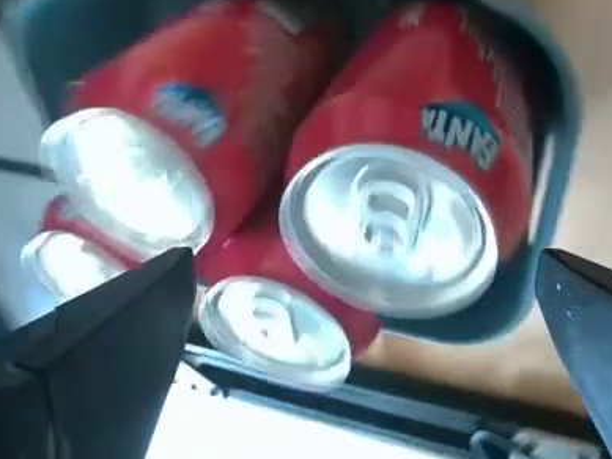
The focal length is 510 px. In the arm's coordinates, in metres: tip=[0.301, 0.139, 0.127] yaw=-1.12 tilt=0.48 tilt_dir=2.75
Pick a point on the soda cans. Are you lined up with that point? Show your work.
Soda cans: at (389, 233)
Going straight down, the gripper lands at: (393, 211)
Gap right in the image ≈ 0.000 m
Gap up in the image ≈ -0.007 m
Image right, in the arm's axes = (cos(yaw), sin(yaw)) = (cos(-1.12), sin(-1.12)) = (0.436, -0.900)
Image up, in the arm's axes = (-sin(yaw), cos(yaw)) = (0.900, 0.436)
Move = gap right × image right + gap up × image up = 0.000 × (0.436, -0.900) + (-0.007) × (0.900, 0.436) = (-0.006, -0.003) m
Goal = tip + move = (0.301, 0.139) + (-0.006, -0.003) = (0.295, 0.136) m
Length of the move = √((-0.006)² + (-0.003)²) = 0.007 m
Lined up (within 0.02 m)? 0.007 < 0.02, so yes
